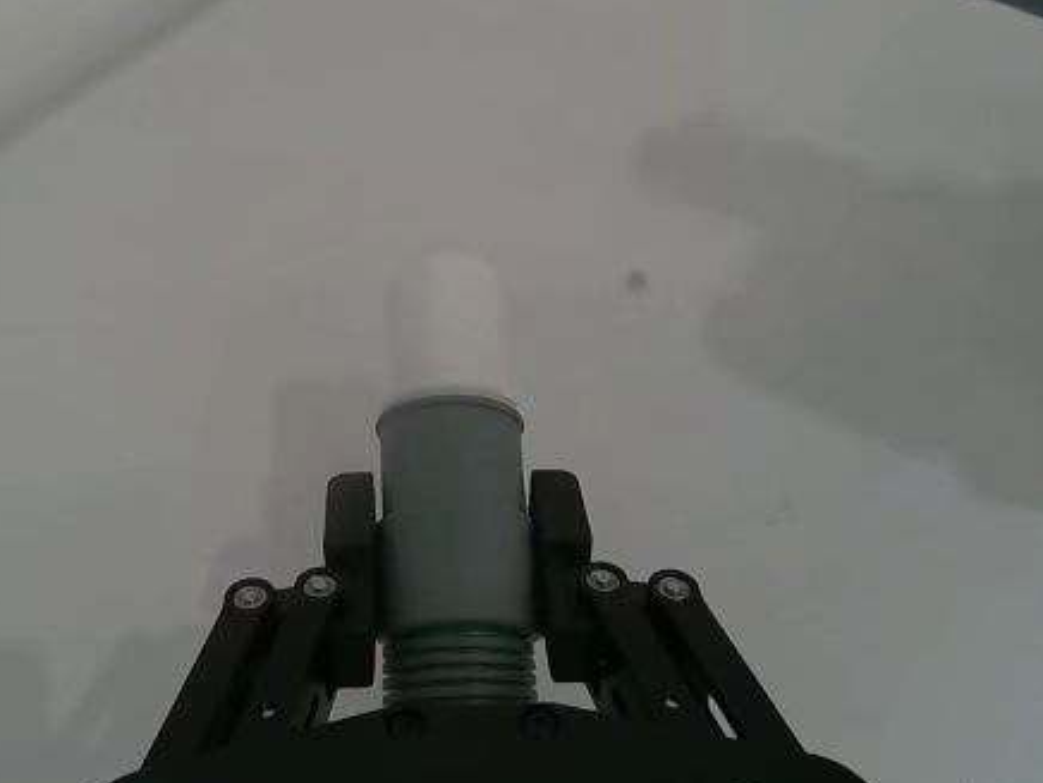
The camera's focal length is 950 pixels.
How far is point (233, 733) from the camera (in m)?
0.122
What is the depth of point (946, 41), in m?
0.240
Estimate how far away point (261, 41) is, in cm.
24.0
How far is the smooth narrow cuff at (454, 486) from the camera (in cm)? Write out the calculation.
True size ≈ 3.6 cm
Endpoints: (453, 400), (456, 623)
Size in the image = √((456 - 453)² + (623 - 400)²) = 223 px
Depth = focal length · true size / size in the image = 950 · 3.6 / 223 = 15.3 cm
